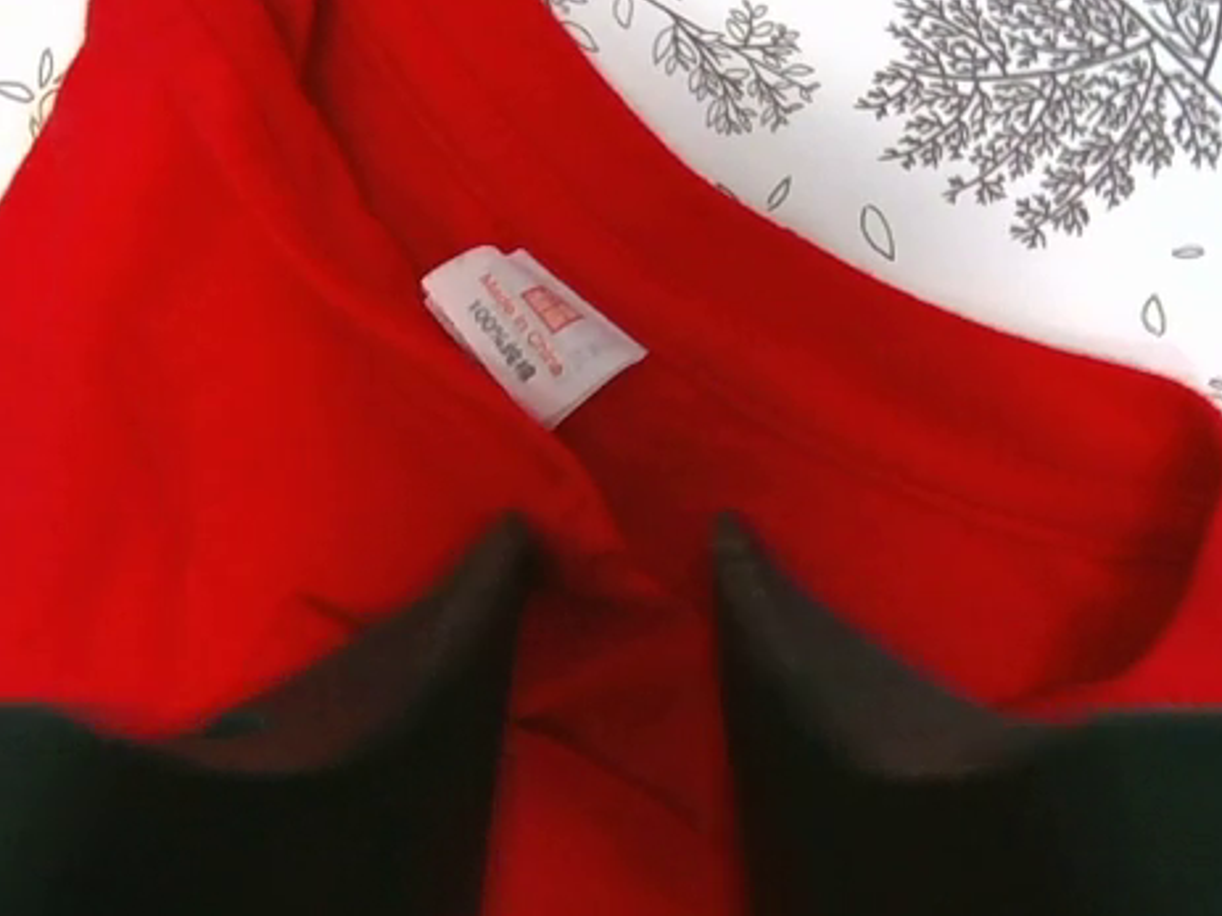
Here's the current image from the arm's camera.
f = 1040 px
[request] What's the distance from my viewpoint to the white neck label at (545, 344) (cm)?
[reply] approximately 14.4 centimeters
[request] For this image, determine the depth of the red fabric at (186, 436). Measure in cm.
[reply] approximately 15.5 centimeters
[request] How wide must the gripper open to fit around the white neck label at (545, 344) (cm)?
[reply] approximately 1.6 centimeters
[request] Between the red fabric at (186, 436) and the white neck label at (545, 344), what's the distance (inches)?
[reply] approximately 2.3 inches
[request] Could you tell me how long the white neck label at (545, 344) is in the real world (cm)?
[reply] approximately 2.8 centimeters
